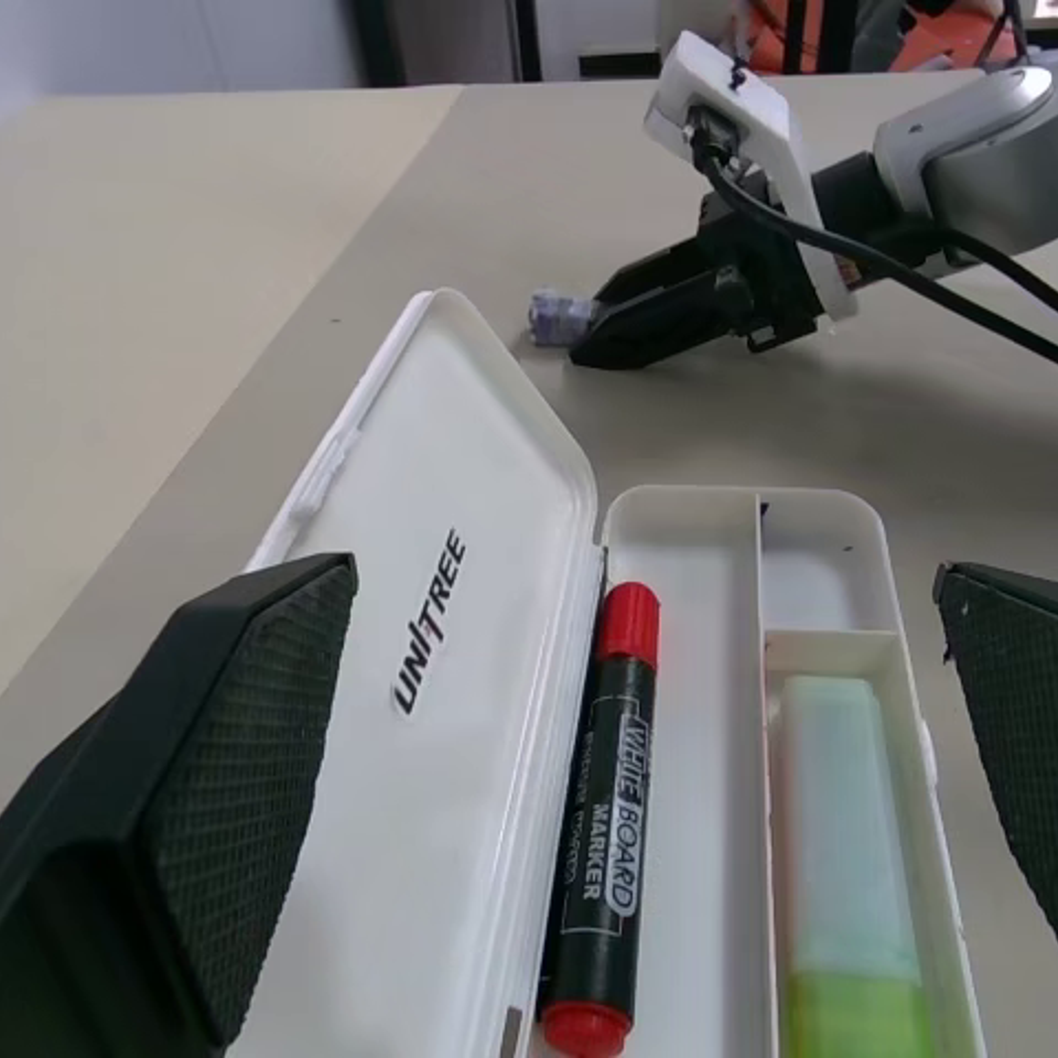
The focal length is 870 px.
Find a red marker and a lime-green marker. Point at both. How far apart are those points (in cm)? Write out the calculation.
Red marker: pixel (594, 946), depth ≈ 16.7 cm
Lime-green marker: pixel (858, 1003), depth ≈ 16.5 cm
Gap in the image plane ≈ 5.2 cm
Depth gap = 16.7 − 16.5 = 0.2 cm
Distance = √(gap in the image plane² + depth gap²) = √(5.2² + 0.2²) = 5.2 cm
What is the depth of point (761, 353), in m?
0.351
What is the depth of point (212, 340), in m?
0.390
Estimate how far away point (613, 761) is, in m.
0.198
